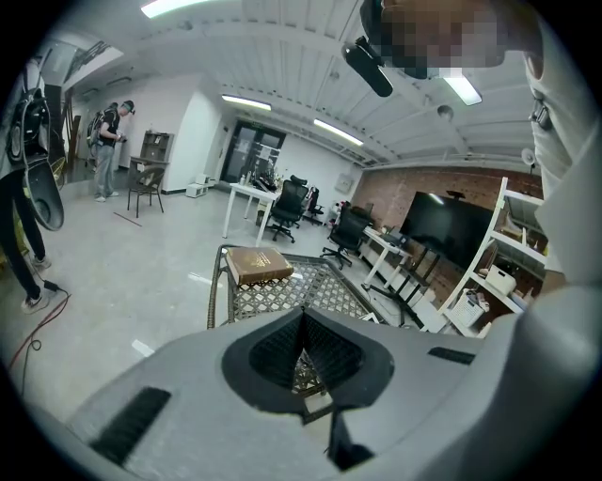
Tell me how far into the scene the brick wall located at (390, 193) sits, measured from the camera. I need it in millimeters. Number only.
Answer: 2999
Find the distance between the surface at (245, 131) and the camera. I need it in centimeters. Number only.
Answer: 410
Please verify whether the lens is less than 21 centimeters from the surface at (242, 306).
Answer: no
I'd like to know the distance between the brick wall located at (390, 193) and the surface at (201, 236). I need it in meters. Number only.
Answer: 3.89
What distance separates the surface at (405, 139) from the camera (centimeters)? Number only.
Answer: 216
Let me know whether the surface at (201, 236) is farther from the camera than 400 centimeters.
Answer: no
